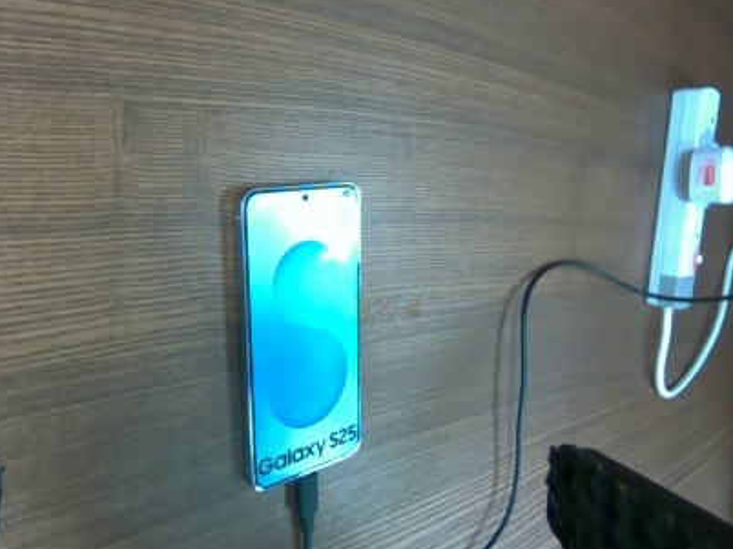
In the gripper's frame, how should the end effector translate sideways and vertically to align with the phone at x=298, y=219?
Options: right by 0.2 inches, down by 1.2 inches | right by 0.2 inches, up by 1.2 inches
right by 0.2 inches, down by 1.2 inches
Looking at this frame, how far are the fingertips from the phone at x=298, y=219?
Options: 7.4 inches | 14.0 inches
7.4 inches
